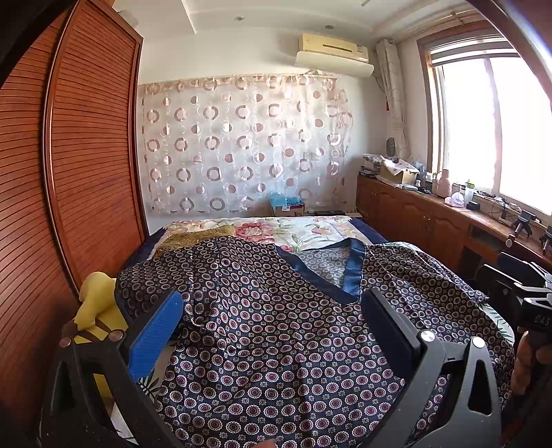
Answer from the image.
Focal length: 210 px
| the spot at pixel (251,357) z distance from camera | 0.8 ft. |
| depth reading for the spot at pixel (322,108) | 6.0 ft. |
| Distance (the spot at pixel (251,357), the spot at pixel (313,375)) | 0.3 ft. |
